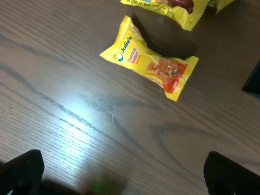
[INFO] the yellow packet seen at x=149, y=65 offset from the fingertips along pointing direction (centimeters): 14.8
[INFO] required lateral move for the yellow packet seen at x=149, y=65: right
